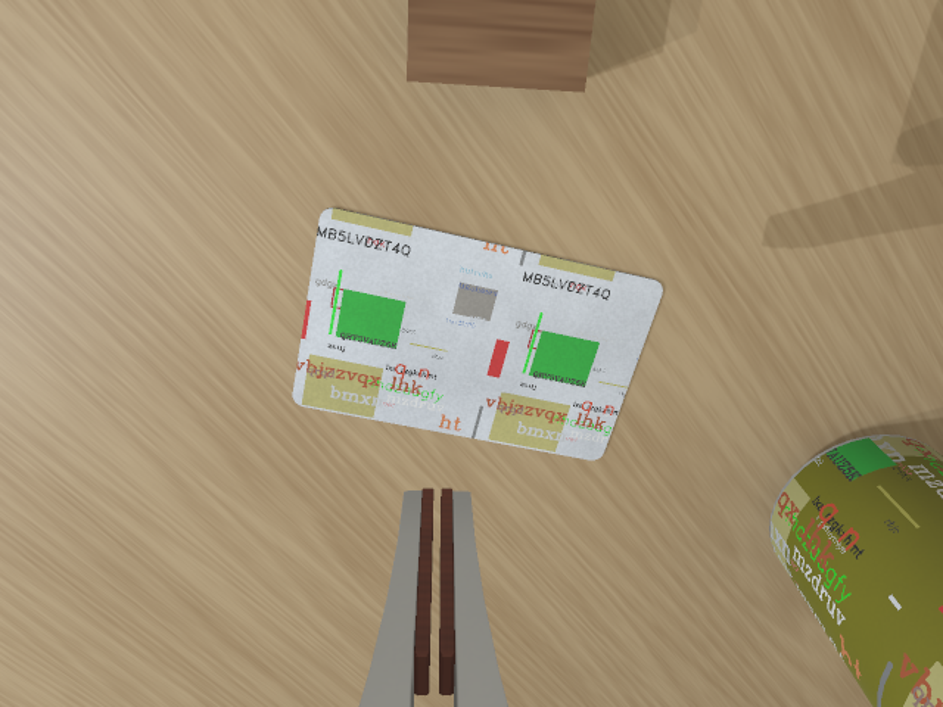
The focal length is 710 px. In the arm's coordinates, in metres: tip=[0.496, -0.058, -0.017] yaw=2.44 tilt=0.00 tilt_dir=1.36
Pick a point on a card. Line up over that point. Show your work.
Card: at (469, 336)
Spot straight below the gripper: (439, 314)
Error right in the image ~ 0.007 m
Error up in the image ~ -0.006 m
Image right, in the arm's axes = (cos(yaw), sin(yaw)) = (cos(2.44), sin(2.44)) = (-0.764, 0.645)
Image up, in the arm's axes = (-sin(yaw), cos(yaw)) = (-0.645, -0.764)
Move = error right * image right + error up * image up = 0.007 * (-0.764, 0.645) + (-0.006) * (-0.645, -0.764) = (-0.001, 0.009) m
Goal = tip + move = (0.496, -0.058) + (-0.001, 0.009) = (0.495, -0.049) m
Distance to move = sqrt((-0.001)**2 + 0.009**2) = 0.009 m
Lined up before the move (within 0.02 m)? 0.009 < 0.02, so yes
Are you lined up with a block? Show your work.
Block: at (500, 43)
Spot straight below the gripper: (439, 314)
Error right in the image ~ 0.010 m
Error up in the image ~ 0.062 m
Image right, in the arm's axes = (cos(yaw), sin(yaw)) = (cos(2.44), sin(2.44)) = (-0.764, 0.645)
Image up, in the arm's axes = (-sin(yaw), cos(yaw)) = (-0.645, -0.764)
Move = error right * image right + error up * image up = 0.010 * (-0.764, 0.645) + 0.062 * (-0.645, -0.764) = (-0.048, -0.041) m
Goal = tip + move = (0.496, -0.058) + (-0.048, -0.041) = (0.448, -0.099) m
Distance to move = sqrt((-0.048)**2 + (-0.041)**2) = 0.063 m
Lined up (within 0.02 m)? 0.063 >= 0.02, so no
